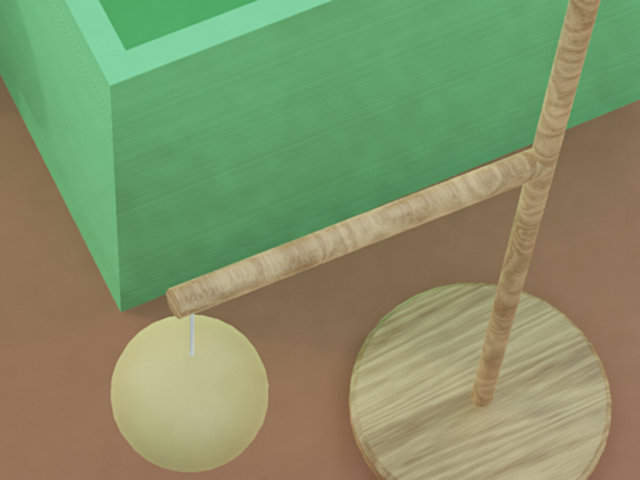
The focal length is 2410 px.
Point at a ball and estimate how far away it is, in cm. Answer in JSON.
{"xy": [189, 394], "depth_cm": 98.9}
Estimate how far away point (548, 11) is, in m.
1.188
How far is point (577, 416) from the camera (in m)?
1.217
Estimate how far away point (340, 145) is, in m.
1.205
